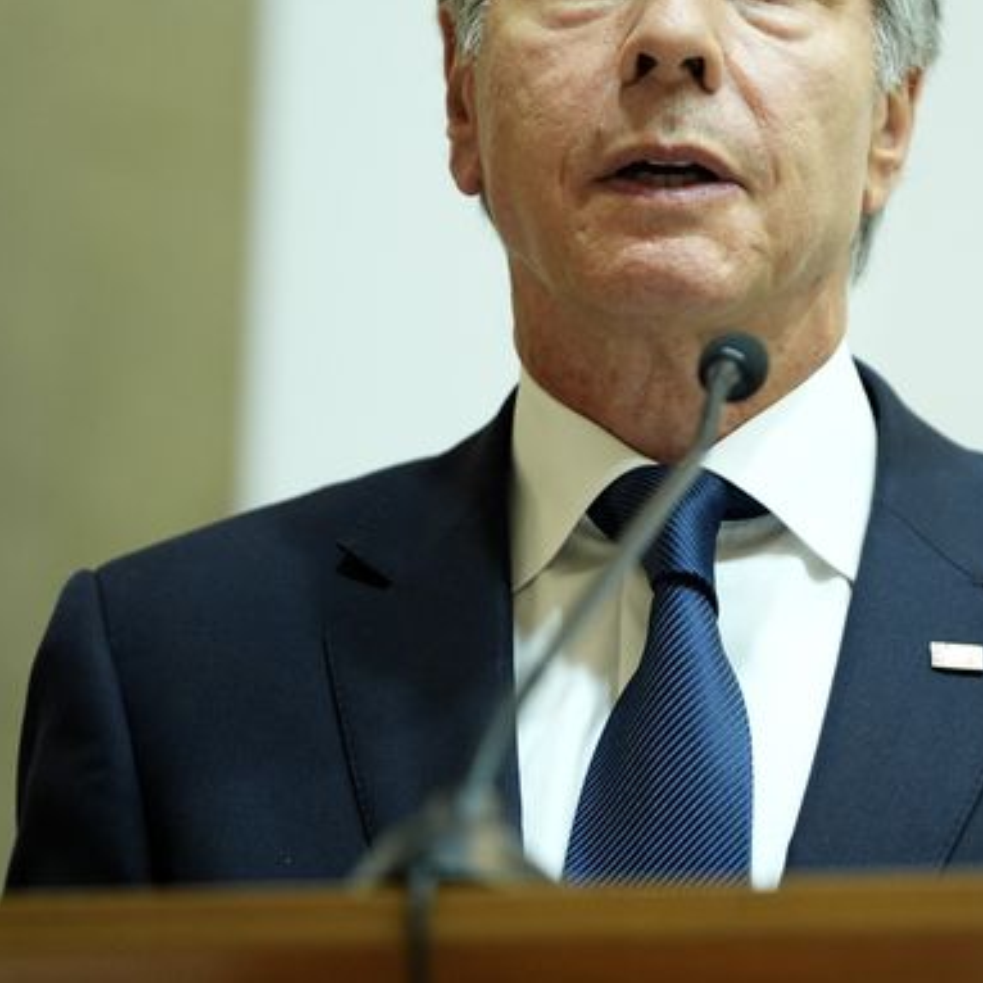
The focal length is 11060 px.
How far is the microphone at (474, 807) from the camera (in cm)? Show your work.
Opposite edges: (768, 354), (411, 888)
Real size across the view ≈ 18.5 cm
Size in the image = √((768 - 411)² + (888 - 354)²) = 642 px
Depth = focal length · real size / size in the image = 11060 · 18.5 / 642 = 318.7 cm
